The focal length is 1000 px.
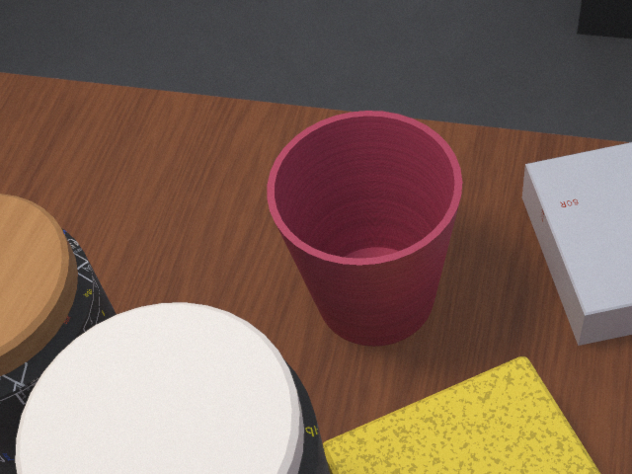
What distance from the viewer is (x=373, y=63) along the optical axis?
1555mm

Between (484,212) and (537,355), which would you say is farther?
(484,212)

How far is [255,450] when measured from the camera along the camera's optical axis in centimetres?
27.7

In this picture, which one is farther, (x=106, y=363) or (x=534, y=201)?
(x=534, y=201)

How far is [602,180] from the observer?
45.8 cm

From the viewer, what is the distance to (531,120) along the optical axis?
4.772 ft

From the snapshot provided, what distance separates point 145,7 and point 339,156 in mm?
1334

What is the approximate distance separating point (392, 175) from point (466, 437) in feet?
0.395

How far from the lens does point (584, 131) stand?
1.433 meters

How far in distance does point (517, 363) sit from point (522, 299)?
6.1cm

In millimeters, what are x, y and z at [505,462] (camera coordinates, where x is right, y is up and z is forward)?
(71, -85, 380)

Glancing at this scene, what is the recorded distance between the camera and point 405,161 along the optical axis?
1.417 feet

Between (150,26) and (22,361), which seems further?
(150,26)

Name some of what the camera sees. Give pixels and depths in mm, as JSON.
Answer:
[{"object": "cup", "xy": [367, 212], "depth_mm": 462}]

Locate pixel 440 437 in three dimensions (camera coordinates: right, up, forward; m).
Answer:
(0.048, -0.078, 0.388)

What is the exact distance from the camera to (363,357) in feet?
1.474

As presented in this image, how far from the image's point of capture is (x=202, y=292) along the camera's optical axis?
1.570 feet

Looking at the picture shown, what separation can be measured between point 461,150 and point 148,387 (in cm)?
26.7
